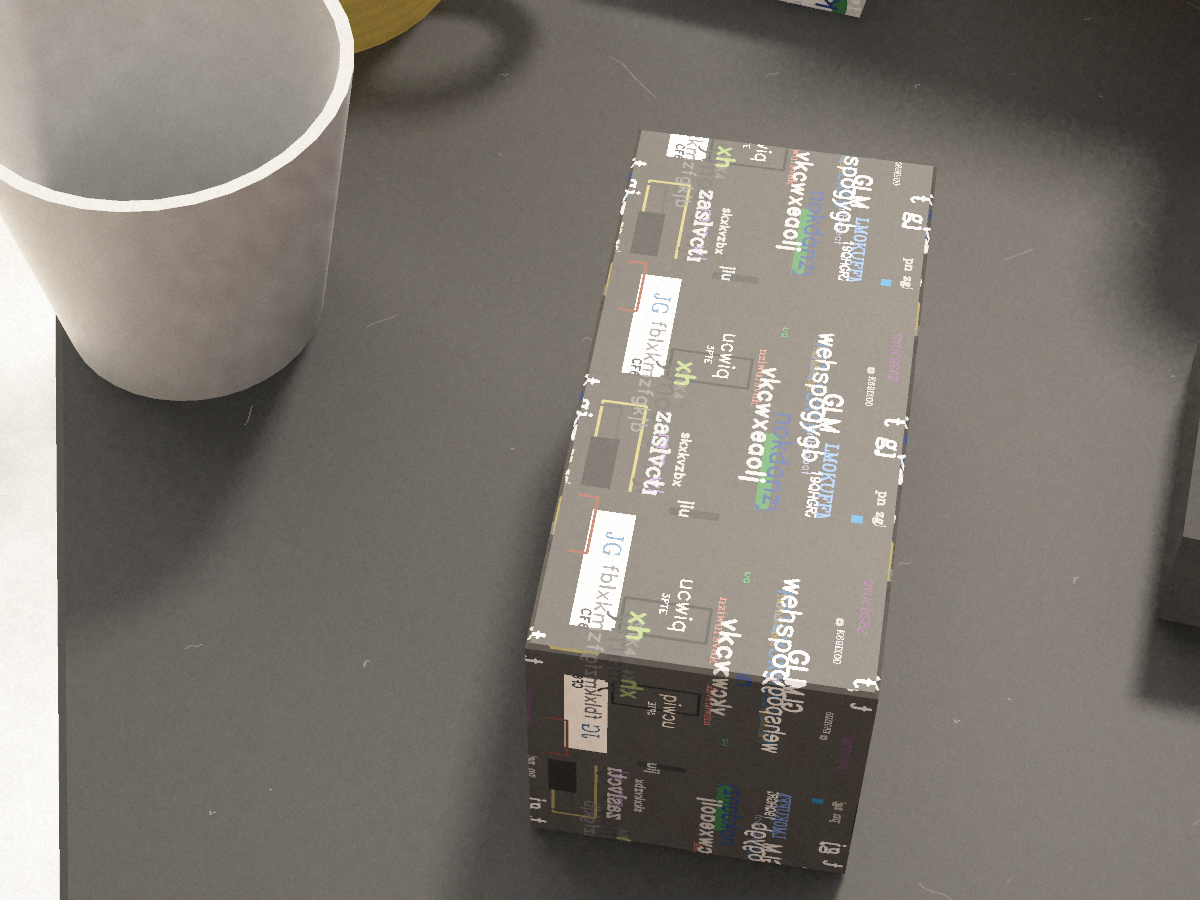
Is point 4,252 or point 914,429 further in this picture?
point 4,252

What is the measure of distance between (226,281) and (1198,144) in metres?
0.25

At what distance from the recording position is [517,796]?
1.560 feet

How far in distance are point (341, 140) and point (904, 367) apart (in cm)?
13.1

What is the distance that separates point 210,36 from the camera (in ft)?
1.75

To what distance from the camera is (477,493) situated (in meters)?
0.52

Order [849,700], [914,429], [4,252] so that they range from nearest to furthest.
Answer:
[849,700] < [914,429] < [4,252]

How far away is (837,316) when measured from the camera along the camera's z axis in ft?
1.52

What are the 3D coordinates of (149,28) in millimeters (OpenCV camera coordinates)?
(-101, -95, 533)

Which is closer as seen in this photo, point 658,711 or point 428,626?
point 658,711

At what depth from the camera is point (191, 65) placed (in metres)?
0.54

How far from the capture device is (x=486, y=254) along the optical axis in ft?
1.85

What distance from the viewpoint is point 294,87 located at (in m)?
0.53

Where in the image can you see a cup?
[171, 133]

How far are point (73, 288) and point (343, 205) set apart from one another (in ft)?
0.30

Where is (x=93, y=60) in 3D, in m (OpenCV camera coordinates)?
(-0.114, -0.087, 0.533)

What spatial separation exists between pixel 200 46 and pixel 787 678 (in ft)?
0.71

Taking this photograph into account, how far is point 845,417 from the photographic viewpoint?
1.475 ft
